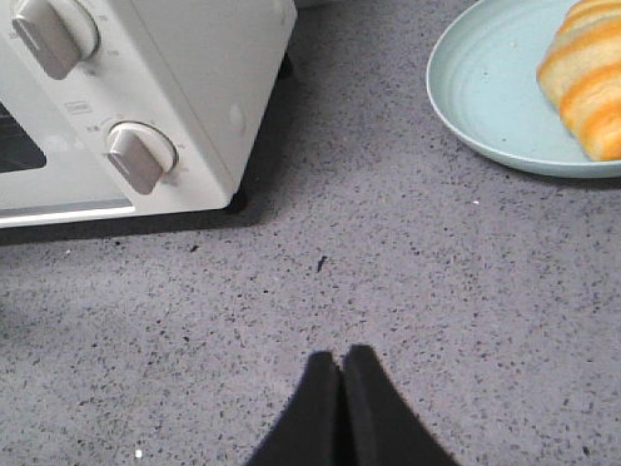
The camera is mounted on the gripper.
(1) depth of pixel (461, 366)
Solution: 28.1 cm from the camera.
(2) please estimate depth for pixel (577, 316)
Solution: 27.8 cm or so.
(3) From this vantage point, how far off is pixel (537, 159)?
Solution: 34.0 cm or so.
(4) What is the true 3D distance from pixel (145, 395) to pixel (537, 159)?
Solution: approx 24.9 cm
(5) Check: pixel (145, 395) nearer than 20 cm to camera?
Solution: No.
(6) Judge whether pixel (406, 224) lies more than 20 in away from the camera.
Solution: No.
